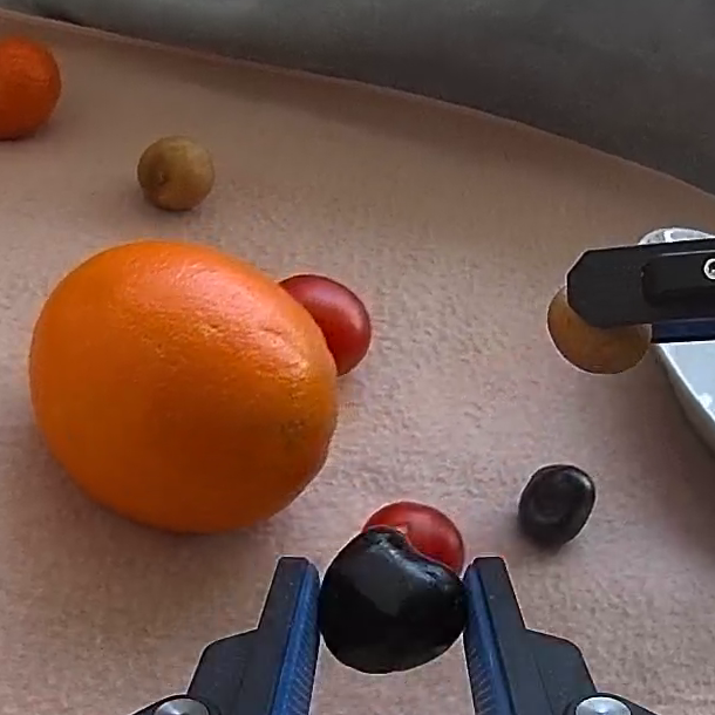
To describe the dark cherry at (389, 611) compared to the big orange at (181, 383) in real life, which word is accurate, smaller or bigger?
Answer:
smaller
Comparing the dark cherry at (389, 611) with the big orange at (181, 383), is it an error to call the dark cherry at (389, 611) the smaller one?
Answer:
no
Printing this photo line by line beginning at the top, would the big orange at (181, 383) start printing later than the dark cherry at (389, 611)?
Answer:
no
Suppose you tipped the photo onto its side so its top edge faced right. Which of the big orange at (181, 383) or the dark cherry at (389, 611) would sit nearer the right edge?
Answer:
the big orange
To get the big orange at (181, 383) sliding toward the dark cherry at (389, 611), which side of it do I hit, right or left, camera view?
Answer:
left
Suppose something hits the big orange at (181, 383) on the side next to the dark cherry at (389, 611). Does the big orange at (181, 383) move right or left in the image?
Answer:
left
